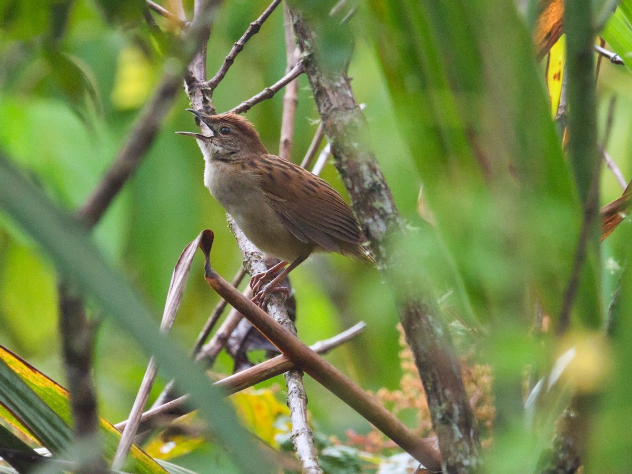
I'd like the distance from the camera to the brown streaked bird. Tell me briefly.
Depth: 54.0 cm.
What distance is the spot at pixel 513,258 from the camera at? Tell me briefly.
26.9 cm or so.
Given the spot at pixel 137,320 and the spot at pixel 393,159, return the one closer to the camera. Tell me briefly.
Looks like the spot at pixel 137,320.
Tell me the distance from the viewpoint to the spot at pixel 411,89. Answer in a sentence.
It's 29.7 cm away.
